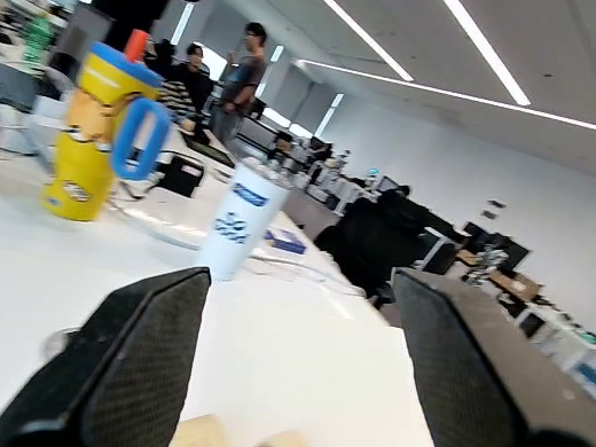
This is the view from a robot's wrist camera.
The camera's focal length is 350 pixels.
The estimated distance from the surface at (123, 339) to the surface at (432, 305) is 6.1 centimeters.
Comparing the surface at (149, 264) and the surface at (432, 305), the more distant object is the surface at (149, 264).
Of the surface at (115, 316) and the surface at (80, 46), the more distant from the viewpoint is the surface at (80, 46).
